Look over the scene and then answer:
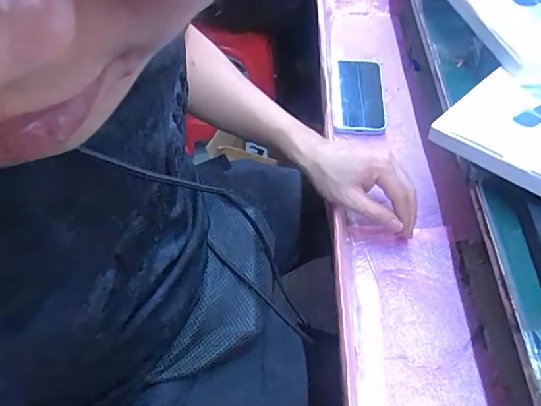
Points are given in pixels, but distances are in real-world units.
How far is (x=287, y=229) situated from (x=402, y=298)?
24.3cm

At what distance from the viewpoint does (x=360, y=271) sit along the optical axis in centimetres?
48.8

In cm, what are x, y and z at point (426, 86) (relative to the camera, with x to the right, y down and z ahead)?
(22.5, -16.7, 61.2)

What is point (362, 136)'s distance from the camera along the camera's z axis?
62.5cm

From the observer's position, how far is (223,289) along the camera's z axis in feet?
1.64

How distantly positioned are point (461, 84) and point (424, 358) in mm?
324

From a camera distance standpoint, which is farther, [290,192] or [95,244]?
[290,192]

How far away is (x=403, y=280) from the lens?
48.2 cm

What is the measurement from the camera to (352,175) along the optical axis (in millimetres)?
465

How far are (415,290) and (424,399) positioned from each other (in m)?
0.11

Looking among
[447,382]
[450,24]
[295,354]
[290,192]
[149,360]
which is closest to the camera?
[447,382]

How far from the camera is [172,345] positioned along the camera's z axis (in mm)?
471

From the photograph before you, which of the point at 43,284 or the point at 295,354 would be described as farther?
the point at 295,354

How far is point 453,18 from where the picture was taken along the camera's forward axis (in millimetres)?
595

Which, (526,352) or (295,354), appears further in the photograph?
(295,354)

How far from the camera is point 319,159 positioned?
1.576ft

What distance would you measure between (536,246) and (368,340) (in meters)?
0.18

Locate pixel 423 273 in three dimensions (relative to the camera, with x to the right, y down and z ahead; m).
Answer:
(0.176, 0.081, 0.490)

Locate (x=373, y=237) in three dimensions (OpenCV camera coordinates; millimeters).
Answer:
(124, 41, 513)

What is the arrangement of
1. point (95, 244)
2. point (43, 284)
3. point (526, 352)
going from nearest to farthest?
point (43, 284), point (95, 244), point (526, 352)

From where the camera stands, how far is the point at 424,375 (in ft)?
1.38

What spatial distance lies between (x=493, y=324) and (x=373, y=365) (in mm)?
141

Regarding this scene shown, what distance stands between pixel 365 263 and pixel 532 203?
0.600 ft
